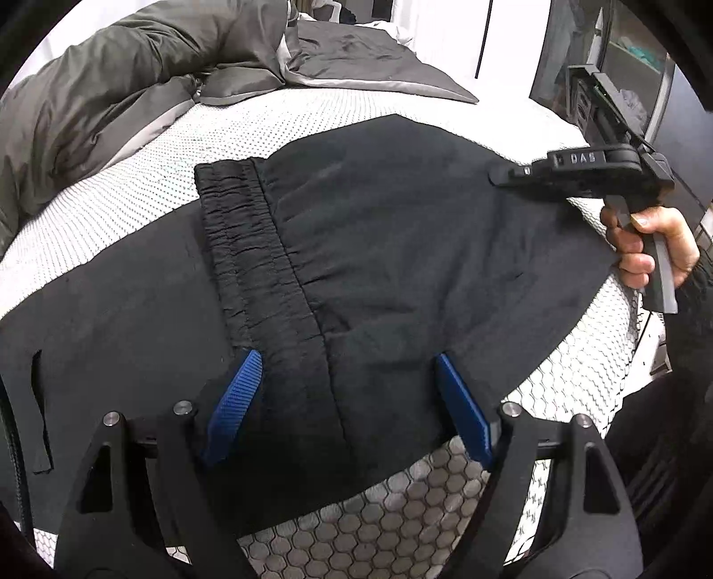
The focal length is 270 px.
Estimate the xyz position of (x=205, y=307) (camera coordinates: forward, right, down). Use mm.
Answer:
(155, -90, 15)

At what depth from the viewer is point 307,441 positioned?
0.112 m

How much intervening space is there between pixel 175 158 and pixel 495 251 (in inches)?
17.31

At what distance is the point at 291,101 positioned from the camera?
0.477 metres

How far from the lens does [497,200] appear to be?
0.688 ft

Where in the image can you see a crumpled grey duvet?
[133,89]

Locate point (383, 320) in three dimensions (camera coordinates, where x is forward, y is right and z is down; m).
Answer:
(0.148, 0.017, 0.020)

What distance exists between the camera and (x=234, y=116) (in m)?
0.431

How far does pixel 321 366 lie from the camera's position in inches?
5.15

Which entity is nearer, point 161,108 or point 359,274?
point 359,274

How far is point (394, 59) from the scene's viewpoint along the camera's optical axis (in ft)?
2.195

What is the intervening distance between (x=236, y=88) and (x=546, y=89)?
2.342m

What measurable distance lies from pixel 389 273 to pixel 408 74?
0.729 m

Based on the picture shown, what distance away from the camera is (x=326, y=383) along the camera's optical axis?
0.126m

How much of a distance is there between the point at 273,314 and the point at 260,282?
23 mm

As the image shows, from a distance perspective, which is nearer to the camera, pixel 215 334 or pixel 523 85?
pixel 215 334

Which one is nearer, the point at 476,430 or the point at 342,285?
the point at 476,430

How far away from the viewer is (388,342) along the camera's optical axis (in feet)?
0.461
